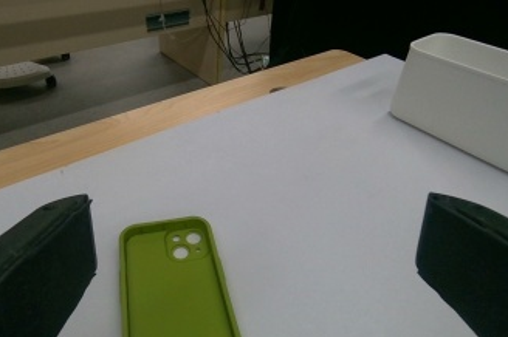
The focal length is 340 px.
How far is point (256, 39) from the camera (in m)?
1.818
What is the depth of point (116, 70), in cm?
185.8
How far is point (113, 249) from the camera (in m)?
0.275
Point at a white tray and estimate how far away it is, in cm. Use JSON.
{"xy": [471, 90], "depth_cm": 36.6}
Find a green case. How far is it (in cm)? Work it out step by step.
Position in the image: (180, 326)
Opposite edges: (121, 296), (226, 293)
Size in the image = sqrt((226 - 121)**2 + (296 - 293)**2) = 105 px
Physical size ~ 7.5 cm
Distance from the camera = focal length * physical size / size in the image = 340 * 7.5 / 105 = 24.3 cm
